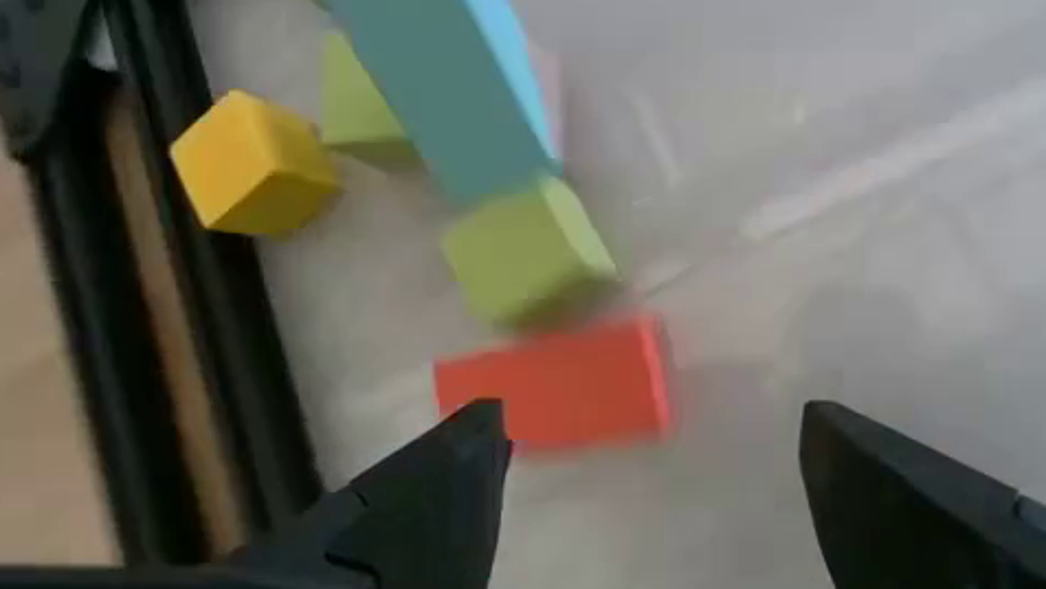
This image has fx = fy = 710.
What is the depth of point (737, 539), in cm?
18.0
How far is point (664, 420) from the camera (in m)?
0.18
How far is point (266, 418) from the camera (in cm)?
21.6
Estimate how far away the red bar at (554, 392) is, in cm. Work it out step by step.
Actual span ≈ 2.9 cm
Edges: (543, 337), (566, 447)
Span in pixels = √((566 - 543)² + (447 - 337)²) = 112 px
Depth = focal length × actual span / span in pixels = 710 × 2.9 / 112 = 18.4 cm
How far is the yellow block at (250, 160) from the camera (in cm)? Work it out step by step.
Actual span ≈ 4.2 cm
Edges: (222, 100), (283, 231)
Span in pixels = √((283 - 222)² + (231 - 100)²) = 145 px
Depth = focal length × actual span / span in pixels = 710 × 4.2 / 145 = 20.6 cm
